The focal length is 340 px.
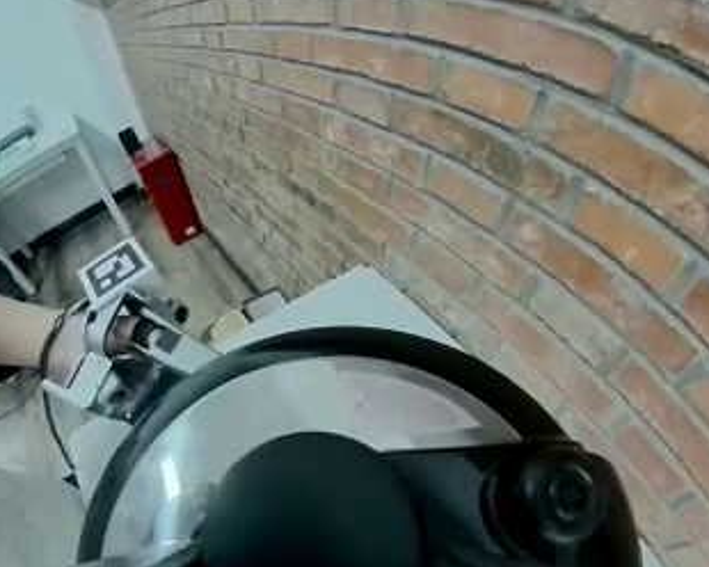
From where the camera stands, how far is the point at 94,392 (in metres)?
0.227

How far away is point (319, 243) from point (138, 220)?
6.588 feet

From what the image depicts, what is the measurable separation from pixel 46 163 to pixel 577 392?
248.6 cm

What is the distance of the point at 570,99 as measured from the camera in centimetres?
26.9

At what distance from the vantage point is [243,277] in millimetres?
1649

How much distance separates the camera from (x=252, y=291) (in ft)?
5.294

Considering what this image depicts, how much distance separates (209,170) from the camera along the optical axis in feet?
4.183

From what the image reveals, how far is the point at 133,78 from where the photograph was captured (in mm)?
1727

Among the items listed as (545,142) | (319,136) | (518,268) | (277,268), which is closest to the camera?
(545,142)

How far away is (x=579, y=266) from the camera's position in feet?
1.054

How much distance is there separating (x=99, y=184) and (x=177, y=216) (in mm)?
580

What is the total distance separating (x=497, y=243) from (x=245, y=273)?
4.393 ft

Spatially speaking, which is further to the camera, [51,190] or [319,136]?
[51,190]

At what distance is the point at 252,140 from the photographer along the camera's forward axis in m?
0.834

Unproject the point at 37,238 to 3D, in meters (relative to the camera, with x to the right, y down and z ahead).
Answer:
(-2.340, -0.484, 2.075)

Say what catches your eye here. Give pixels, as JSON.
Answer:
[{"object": "black valve", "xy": [556, 488]}]

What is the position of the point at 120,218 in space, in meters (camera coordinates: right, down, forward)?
(-1.481, -0.491, 2.004)

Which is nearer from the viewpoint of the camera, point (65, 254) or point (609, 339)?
point (609, 339)
